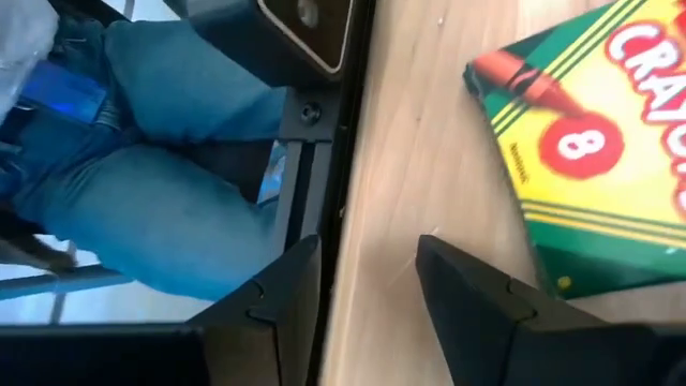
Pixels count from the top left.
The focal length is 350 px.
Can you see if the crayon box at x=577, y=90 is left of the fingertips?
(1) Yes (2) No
2
